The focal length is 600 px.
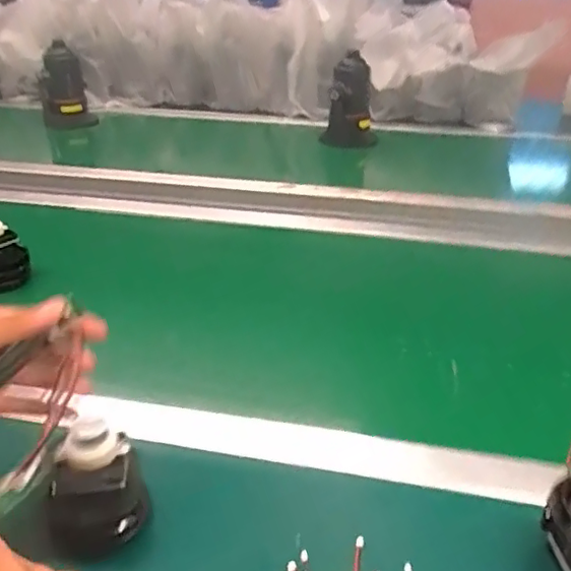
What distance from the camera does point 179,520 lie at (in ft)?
1.389

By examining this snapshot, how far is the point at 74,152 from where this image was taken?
4.417 ft

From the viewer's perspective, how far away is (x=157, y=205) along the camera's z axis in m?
0.919

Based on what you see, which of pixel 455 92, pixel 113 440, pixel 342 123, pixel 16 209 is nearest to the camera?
pixel 113 440

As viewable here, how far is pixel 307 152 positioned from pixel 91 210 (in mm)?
519

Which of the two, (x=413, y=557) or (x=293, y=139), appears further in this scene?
(x=293, y=139)

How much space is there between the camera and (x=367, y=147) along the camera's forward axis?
1.184 metres

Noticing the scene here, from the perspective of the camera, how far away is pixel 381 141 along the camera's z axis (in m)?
1.176

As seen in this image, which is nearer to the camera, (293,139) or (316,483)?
(316,483)

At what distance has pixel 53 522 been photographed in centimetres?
37.0

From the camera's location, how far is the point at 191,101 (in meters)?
1.418

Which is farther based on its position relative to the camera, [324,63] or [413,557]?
[324,63]

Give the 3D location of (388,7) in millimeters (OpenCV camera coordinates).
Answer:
(226, -608, 1309)

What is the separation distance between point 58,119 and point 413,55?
0.748 meters

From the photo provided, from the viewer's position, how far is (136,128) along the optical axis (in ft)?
4.291

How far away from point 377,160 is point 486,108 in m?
0.311

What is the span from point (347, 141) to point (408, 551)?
0.915 meters

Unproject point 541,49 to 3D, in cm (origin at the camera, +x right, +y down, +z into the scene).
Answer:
(48.7, -45.0, 113.6)

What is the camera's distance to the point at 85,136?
1.281 m

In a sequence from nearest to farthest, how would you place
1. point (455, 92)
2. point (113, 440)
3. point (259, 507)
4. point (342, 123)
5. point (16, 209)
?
point (113, 440), point (259, 507), point (16, 209), point (342, 123), point (455, 92)

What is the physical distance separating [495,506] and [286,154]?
0.984m

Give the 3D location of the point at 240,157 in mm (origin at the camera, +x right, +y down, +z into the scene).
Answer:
(-100, -282, 1322)

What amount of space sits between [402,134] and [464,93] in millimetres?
232
